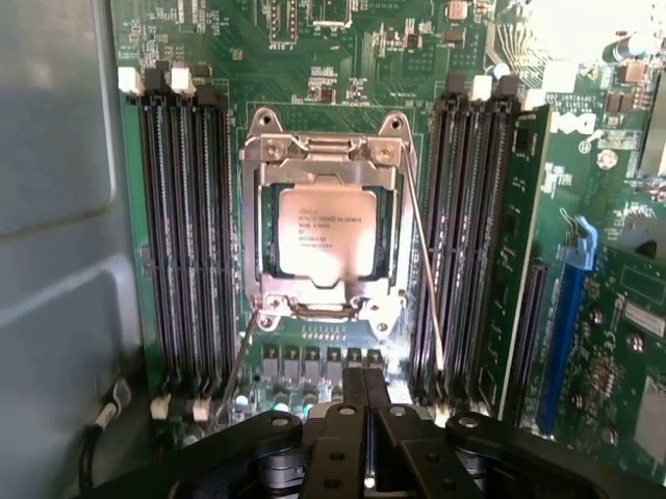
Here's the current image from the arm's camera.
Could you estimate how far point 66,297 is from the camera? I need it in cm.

I'd say 15.1 cm.

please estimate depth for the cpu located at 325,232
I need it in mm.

Roughly 180 mm.

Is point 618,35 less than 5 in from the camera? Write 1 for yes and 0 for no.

0

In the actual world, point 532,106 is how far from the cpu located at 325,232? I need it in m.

Around 0.095 m, point to point.

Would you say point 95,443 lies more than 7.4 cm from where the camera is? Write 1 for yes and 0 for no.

1

